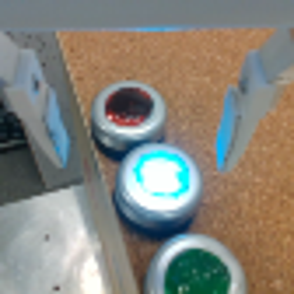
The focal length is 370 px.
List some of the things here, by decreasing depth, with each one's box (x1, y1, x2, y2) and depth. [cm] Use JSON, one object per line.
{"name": "glowing blue button light", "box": [133, 150, 189, 200], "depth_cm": 27.5}
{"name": "green round button", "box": [164, 248, 231, 294], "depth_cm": 23.9}

